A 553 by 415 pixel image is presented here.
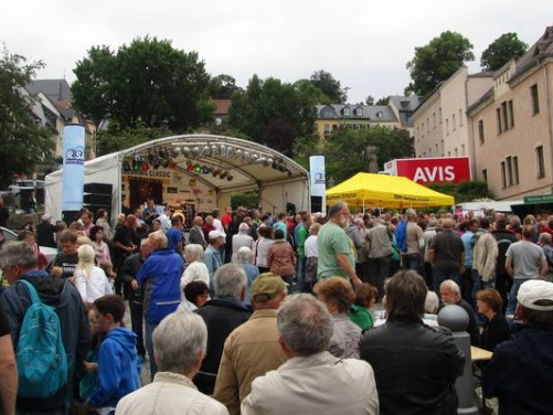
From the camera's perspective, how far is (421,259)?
1337cm

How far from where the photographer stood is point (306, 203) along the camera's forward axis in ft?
78.1

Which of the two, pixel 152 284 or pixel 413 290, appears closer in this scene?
pixel 413 290

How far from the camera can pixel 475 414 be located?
541 centimetres

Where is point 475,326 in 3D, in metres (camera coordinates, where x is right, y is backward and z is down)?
(2.29, -7.68, 1.37)

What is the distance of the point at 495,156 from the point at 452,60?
34113 millimetres

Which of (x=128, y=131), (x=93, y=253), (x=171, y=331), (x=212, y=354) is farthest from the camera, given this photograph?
(x=128, y=131)

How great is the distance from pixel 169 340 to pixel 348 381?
2.59 ft

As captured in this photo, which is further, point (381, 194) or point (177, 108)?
point (177, 108)

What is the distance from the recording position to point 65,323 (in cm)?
453

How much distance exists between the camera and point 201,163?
2727cm

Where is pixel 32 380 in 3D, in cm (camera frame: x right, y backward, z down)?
(-145, -394, 102)

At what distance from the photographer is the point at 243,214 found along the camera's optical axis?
1722 cm

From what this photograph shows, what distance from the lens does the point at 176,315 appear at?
287cm

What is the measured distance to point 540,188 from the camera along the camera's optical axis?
34.6m

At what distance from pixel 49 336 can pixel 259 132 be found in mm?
68584

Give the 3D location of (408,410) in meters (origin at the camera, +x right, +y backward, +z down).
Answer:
(0.67, -3.38, 1.02)

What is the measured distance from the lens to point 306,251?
12617 millimetres

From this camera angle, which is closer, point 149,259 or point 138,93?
point 149,259

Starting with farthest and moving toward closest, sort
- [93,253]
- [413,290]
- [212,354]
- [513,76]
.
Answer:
[513,76] > [93,253] > [212,354] > [413,290]

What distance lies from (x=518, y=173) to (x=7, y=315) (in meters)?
37.2

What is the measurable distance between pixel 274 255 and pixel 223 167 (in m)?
17.8

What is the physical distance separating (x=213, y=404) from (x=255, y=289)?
1.41 metres
